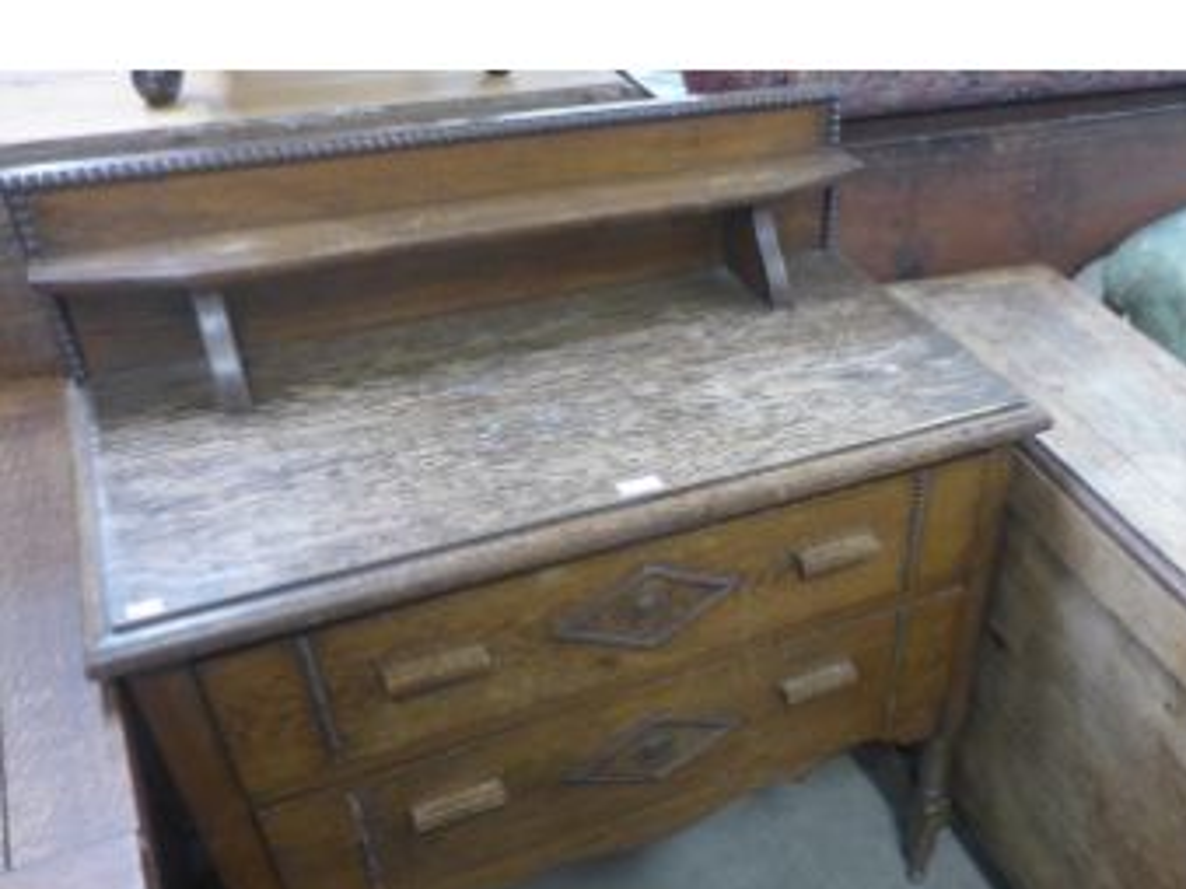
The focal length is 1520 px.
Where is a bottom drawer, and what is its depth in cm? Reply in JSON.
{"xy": [603, 771], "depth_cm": 166.5}
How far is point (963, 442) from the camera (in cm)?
157.9
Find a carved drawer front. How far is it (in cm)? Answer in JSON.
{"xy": [554, 631], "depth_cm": 150.0}
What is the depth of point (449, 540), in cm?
139.2
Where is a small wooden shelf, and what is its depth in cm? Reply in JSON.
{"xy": [442, 225], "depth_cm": 158.5}
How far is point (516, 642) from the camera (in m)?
1.486
